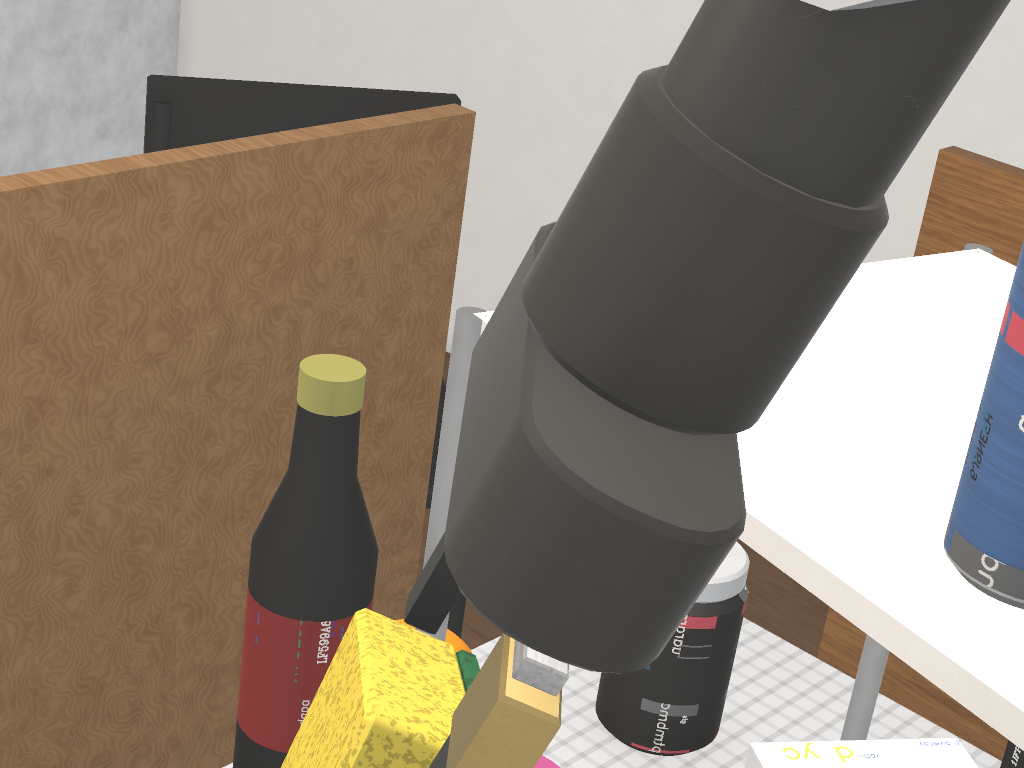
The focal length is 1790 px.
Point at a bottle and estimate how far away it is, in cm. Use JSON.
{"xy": [305, 564], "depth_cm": 81.8}
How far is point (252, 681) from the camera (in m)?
0.854
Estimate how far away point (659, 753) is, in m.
0.960
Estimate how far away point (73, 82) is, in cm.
366.9
